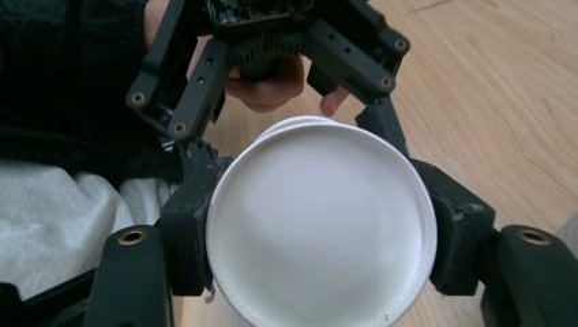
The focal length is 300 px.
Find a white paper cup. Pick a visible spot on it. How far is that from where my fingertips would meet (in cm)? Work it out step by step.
Where the fingertips would meet: pixel (311, 186), depth ≈ 11.2 cm
White paper cup: pixel (322, 237), depth ≈ 7.5 cm
Ahead = object depth - fingertip depth = 7.5 - 11.2 = -3.7 cm
Right of the fingertips ≈ 0.0 cm
Down from the fingertips ≈ 1.0 cm
Distance = sqrt(ahead^2 + right^2 + down^2) = sqrt((-3.7)^2 + 0.0^2 + 1.0^2) = 3.8 cm
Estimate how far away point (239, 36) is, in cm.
13.7
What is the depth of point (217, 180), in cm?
8.6
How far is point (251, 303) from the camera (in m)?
0.073
